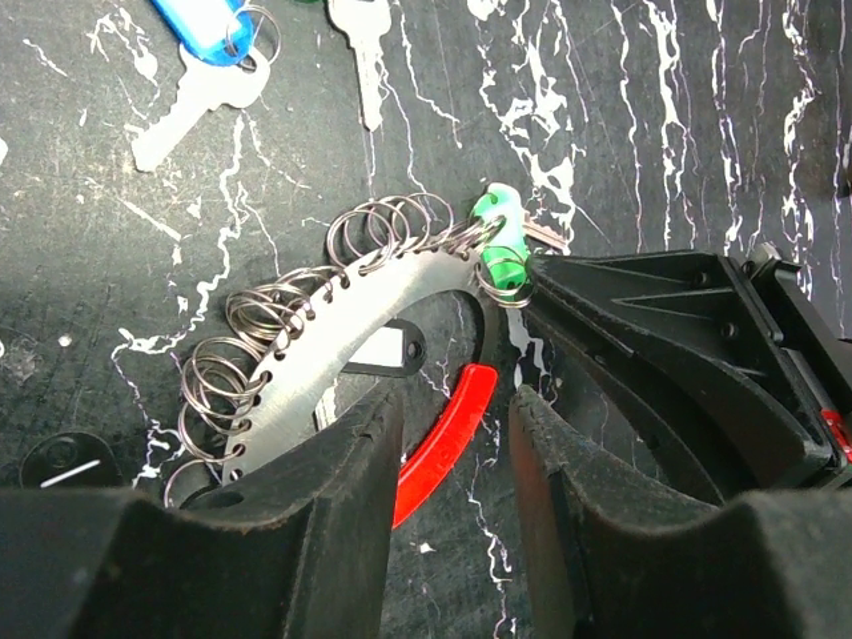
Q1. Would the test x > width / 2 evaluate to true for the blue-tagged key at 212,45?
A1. no

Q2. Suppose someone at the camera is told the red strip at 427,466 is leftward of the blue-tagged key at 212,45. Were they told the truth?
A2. no

